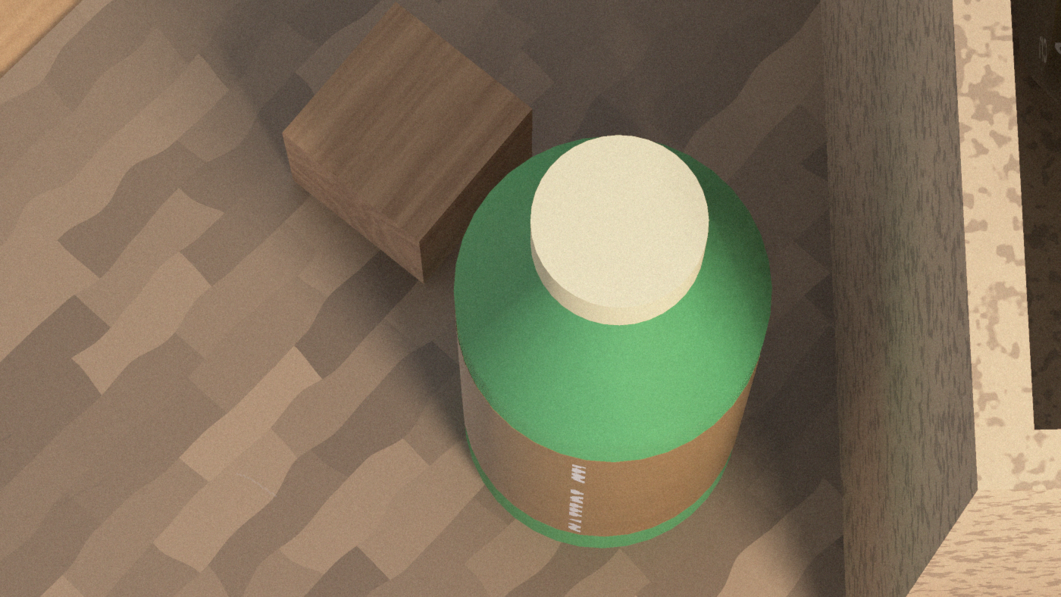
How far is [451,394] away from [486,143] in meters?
0.058

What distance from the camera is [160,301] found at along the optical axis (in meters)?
0.771

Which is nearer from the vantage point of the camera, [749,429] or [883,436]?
[883,436]

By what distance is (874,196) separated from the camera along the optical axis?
0.681m

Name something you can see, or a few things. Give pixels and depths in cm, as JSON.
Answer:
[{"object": "block", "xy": [408, 141], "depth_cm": 74.2}]

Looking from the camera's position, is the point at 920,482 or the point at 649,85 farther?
the point at 649,85

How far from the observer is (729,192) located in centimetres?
65.8

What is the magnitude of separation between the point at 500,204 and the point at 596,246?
47 mm

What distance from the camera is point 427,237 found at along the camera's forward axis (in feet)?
2.431

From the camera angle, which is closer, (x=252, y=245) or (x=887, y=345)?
(x=887, y=345)

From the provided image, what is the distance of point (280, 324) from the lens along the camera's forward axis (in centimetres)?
77.0

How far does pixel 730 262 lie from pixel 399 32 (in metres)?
0.133

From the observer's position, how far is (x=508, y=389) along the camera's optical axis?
2.131ft

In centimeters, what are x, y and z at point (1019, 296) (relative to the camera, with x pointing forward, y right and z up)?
(54.6, 7.4, 0.0)

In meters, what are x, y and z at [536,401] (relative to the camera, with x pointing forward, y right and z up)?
(0.647, 0.001, -0.018)

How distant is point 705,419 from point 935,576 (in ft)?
0.191

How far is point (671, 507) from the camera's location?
0.732m

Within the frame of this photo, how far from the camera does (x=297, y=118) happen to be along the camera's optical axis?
74.3 centimetres
